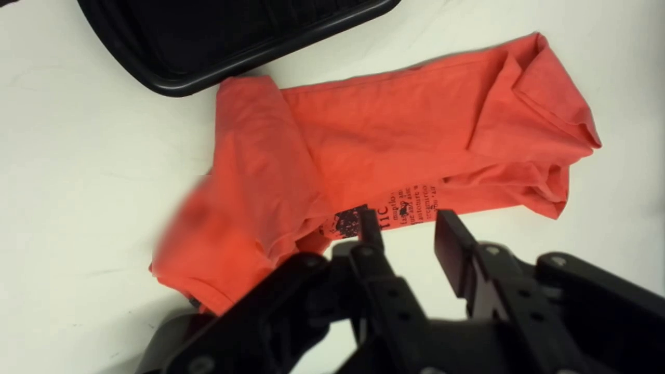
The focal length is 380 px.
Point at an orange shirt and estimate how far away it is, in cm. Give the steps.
Position in the image: (395, 129)
Opposite edges: (179, 209), (581, 95)
Span in pixels = √((581 - 179)² + (209 - 95)²) = 418 px
Real span ≈ 39.5 cm
Depth = focal length × real span / span in pixels = 380 × 39.5 / 418 = 35.9 cm
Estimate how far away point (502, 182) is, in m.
0.38
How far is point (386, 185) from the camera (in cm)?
36.2
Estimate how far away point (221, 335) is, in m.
0.09
